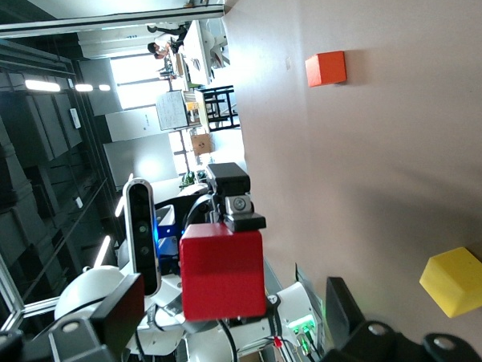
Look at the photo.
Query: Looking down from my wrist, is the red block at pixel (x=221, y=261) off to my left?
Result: yep
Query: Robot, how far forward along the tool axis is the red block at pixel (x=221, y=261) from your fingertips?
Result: Looks like 0.034m.
